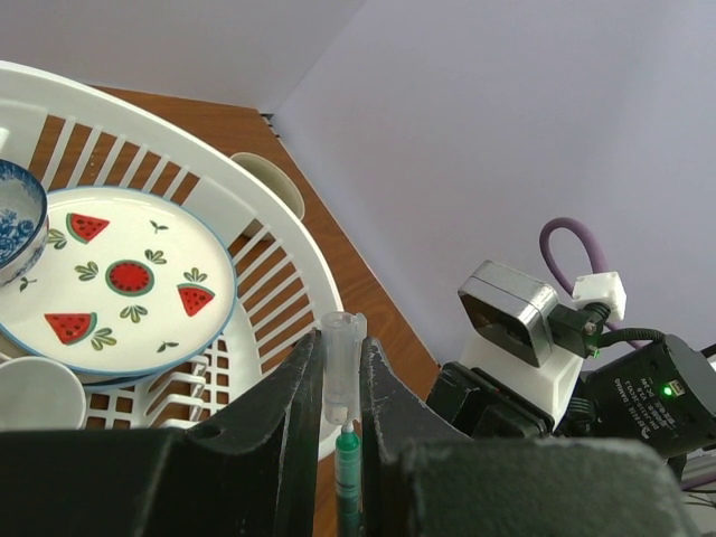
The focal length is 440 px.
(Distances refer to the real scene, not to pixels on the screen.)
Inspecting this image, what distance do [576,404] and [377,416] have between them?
0.210 metres

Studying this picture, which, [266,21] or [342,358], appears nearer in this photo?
[342,358]

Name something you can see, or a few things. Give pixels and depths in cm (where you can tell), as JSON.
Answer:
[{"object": "watermelon plate", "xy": [112, 280], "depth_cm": 39.2}, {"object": "clear plastic pen cap", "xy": [339, 382]}]

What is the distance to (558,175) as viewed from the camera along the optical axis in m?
0.739

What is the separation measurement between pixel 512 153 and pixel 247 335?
54.9cm

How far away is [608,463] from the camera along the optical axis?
0.106 ft

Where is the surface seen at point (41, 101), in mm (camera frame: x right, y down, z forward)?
(-278, -147, 370)

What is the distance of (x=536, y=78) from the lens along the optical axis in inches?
28.55

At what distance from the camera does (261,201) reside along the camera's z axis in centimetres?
49.8

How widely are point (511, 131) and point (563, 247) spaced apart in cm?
22.3

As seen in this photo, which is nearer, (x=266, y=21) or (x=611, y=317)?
(x=611, y=317)

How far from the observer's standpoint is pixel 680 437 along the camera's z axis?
0.703 ft

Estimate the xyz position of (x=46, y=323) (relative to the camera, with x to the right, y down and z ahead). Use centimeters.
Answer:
(-25.3, 4.1, 34.2)

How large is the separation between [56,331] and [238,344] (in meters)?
0.216

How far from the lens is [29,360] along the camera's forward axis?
0.290m

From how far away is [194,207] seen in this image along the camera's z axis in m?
0.501

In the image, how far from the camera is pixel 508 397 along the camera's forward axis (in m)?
0.212

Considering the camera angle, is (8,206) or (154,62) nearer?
(8,206)
